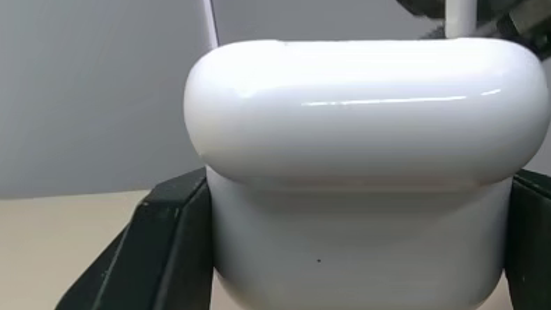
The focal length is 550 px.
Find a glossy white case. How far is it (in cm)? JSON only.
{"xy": [361, 161], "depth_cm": 7.2}
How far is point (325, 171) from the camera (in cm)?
7.4
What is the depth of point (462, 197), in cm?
8.1
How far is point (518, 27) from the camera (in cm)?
18.0
